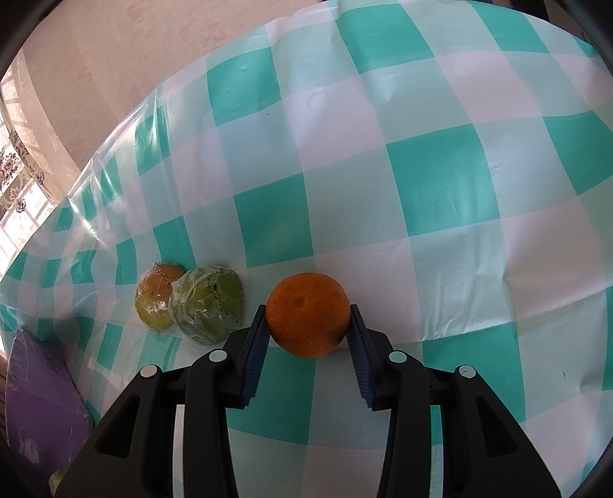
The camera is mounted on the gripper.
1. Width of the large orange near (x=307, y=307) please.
Around 0.039 m
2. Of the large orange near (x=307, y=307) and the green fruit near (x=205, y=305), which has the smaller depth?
The large orange
